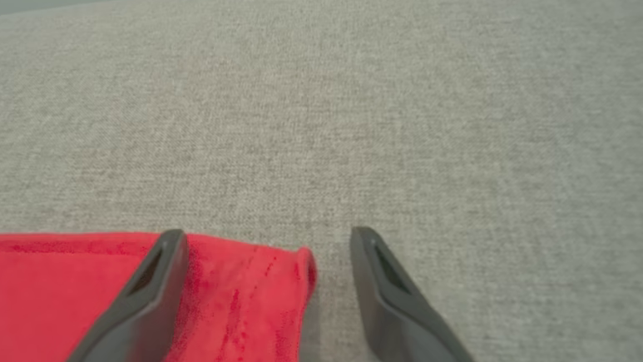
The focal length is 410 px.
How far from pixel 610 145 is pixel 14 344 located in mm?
177

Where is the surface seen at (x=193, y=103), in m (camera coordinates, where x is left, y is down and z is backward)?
(0.050, -0.031, -0.158)

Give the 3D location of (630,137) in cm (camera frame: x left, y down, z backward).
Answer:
(-9.4, -1.3, -14.1)

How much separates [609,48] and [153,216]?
181 mm

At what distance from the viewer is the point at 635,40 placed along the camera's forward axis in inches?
7.07

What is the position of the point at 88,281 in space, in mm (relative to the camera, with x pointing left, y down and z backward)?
(62, 27, -100)

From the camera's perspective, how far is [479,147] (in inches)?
5.45

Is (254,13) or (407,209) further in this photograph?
(254,13)

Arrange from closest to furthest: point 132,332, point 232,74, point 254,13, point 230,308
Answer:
point 132,332, point 230,308, point 232,74, point 254,13

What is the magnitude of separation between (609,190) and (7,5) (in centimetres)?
71.6

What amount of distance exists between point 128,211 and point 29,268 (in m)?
0.03

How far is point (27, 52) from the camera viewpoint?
0.20 metres

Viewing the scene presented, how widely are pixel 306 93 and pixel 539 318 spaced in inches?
4.10

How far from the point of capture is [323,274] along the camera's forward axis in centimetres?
10.8

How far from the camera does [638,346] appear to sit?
3.83 inches

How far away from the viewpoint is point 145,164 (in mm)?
136

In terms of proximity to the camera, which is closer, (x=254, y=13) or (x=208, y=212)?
(x=208, y=212)

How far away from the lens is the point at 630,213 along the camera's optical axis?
121 millimetres

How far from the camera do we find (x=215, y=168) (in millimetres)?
134

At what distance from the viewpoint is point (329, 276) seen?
4.23 inches

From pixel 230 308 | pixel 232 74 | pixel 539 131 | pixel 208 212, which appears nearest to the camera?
pixel 230 308

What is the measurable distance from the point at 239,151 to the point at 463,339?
8.6 centimetres

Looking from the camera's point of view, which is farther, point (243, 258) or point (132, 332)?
point (243, 258)
